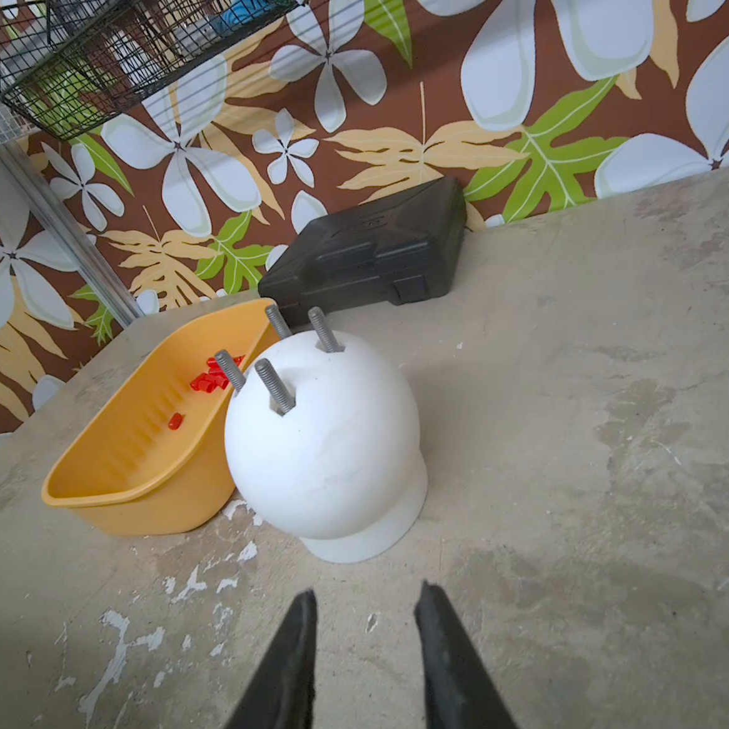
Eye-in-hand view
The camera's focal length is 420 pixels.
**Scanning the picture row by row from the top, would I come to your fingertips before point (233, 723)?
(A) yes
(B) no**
(A) yes

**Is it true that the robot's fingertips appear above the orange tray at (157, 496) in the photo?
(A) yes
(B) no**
(B) no

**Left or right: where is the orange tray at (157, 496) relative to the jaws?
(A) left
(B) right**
(A) left

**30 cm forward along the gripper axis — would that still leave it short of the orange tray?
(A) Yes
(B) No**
(B) No

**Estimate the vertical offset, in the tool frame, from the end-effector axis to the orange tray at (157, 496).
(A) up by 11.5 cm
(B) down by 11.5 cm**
(B) down by 11.5 cm

